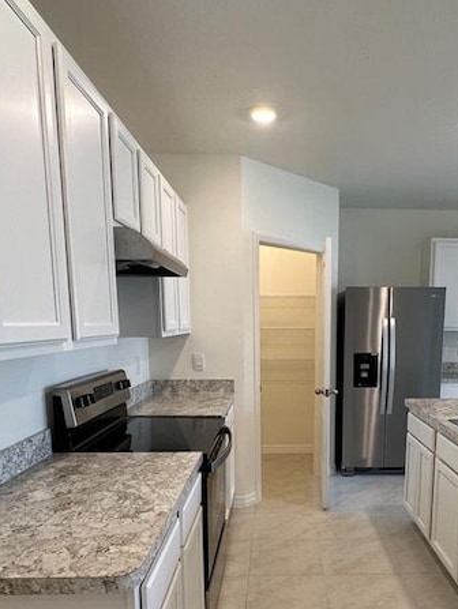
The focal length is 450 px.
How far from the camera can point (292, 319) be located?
495cm

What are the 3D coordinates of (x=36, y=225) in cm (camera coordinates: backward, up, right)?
(-131, 18, -48)

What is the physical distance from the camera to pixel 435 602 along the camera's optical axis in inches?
76.8

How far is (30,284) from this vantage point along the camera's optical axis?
126cm

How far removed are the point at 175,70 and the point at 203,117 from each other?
1.66ft

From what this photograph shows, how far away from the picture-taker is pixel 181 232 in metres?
3.25

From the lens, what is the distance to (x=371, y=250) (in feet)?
16.4

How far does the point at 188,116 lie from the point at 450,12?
59.0 inches

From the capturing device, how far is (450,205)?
4.78 m

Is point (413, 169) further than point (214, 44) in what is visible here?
Yes

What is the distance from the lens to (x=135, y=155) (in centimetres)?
229

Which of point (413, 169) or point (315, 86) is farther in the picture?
point (413, 169)

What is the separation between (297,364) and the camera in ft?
16.1

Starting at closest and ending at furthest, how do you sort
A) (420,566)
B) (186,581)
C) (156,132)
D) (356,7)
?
(186,581) < (356,7) < (420,566) < (156,132)

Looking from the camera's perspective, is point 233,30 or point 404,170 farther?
point 404,170

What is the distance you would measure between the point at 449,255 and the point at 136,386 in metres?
3.38

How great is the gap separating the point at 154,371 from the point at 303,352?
1.95 m

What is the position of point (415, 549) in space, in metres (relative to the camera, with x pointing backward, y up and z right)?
(-2.50, -1.59, 1.20)

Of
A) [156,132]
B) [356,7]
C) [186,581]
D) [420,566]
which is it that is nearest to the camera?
[186,581]

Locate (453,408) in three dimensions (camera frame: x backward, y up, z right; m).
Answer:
(-2.57, -0.65, 1.41)

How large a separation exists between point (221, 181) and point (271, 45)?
1384 mm

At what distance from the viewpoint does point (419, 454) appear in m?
2.61

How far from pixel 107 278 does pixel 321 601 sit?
1.88m
